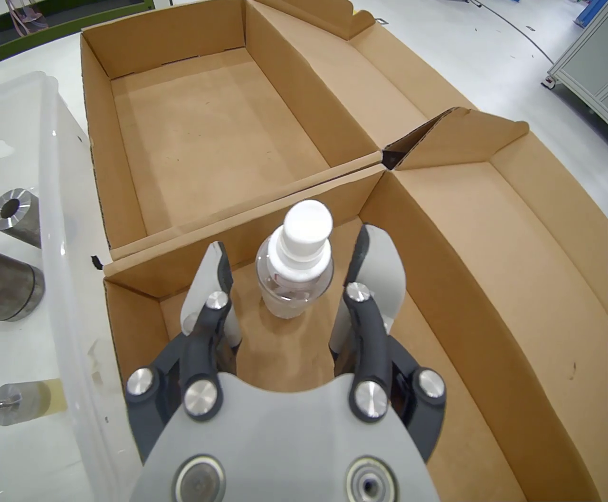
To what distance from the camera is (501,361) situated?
5.63 inches

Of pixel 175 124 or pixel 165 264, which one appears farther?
pixel 175 124

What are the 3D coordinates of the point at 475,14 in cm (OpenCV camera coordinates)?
(182.5, -232.0, 201.2)

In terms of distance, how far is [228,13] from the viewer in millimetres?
288

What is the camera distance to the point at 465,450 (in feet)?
0.524

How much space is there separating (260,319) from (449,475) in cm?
18.8

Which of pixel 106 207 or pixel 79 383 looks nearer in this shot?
pixel 79 383

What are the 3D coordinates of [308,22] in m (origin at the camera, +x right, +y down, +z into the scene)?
(0.018, -0.341, 0.334)

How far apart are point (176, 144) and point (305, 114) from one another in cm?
15.0

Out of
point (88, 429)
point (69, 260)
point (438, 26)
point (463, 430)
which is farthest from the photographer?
point (438, 26)

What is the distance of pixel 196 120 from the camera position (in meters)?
0.269

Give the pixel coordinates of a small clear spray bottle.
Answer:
[295, 284]

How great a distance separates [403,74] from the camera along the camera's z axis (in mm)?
343

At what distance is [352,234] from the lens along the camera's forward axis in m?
0.224

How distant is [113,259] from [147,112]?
0.228 meters

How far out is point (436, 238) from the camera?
0.161 meters

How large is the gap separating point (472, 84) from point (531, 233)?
186.8 centimetres

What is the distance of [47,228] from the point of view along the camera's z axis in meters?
0.109
